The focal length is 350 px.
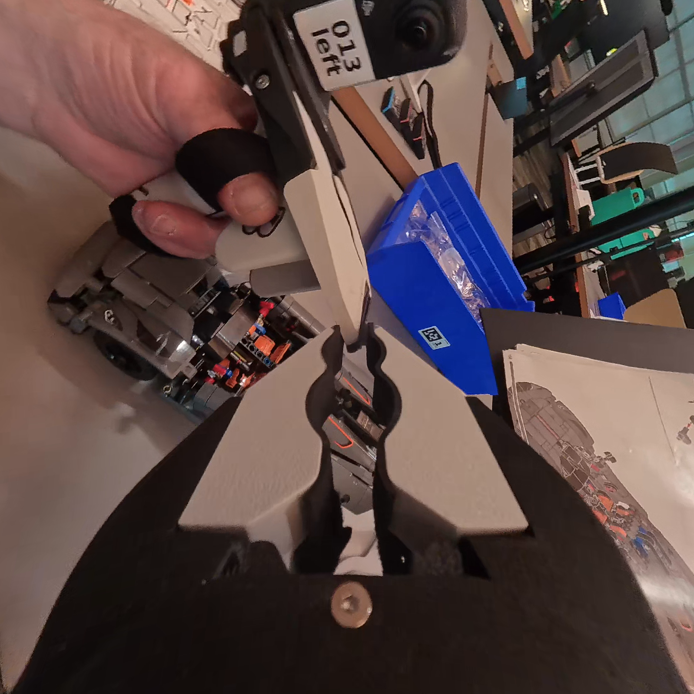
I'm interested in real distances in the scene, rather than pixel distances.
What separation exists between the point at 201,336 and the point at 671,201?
0.964 m

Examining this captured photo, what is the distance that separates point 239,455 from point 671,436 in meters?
0.323

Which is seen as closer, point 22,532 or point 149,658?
point 149,658

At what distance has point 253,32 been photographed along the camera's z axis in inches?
5.54

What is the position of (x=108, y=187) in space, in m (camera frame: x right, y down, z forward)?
(-0.121, -0.080, 0.185)

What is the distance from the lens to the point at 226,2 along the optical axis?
408mm

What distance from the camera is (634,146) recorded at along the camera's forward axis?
2.455 metres

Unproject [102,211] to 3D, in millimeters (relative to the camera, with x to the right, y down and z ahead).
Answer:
(-178, -97, 265)

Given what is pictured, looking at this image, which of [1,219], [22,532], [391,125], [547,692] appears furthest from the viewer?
[391,125]

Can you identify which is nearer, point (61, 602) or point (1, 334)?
point (61, 602)

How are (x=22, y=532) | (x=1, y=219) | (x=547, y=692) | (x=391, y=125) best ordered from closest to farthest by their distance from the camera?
(x=547, y=692)
(x=22, y=532)
(x=1, y=219)
(x=391, y=125)

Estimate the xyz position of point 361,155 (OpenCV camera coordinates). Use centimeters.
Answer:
(2.3, -27.7, 52.7)

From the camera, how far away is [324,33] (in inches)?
7.11

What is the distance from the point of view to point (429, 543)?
67mm

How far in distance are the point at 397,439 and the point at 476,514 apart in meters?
0.023

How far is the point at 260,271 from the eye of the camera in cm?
18.2

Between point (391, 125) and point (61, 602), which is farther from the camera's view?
point (391, 125)

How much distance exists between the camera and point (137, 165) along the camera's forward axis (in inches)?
6.96

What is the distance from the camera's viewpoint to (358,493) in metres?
0.282

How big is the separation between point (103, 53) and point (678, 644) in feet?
1.200

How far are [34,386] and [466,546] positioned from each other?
0.259 metres

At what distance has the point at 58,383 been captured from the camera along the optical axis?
0.727 feet

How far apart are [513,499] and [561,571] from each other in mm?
14
